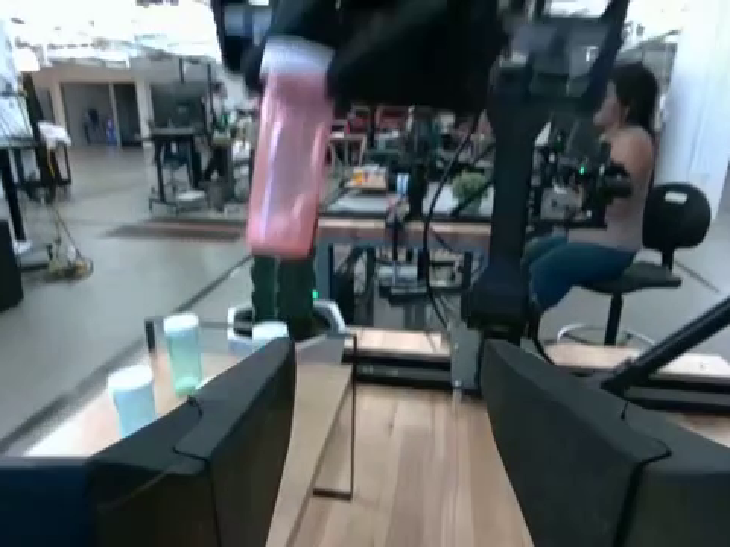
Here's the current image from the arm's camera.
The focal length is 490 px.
Prompt: The spot at (209, 228) — depth?
Response: Around 4.97 meters.

Prompt: Find the distance between the spot at (102, 120) and the camera.
Response: It's 5.20 meters away.

Prompt: Which is further off, the spot at (618, 230) or the spot at (174, 58)?
Response: That's the spot at (174, 58).

Prompt: From where the camera is, is the spot at (63, 365) the more distant one compared to the spot at (104, 25)? Answer yes or no.
Response: no

Prompt: From this vantage point, how far off is the spot at (55, 252)?
Response: The camera is 3.75 meters from the spot at (55, 252).

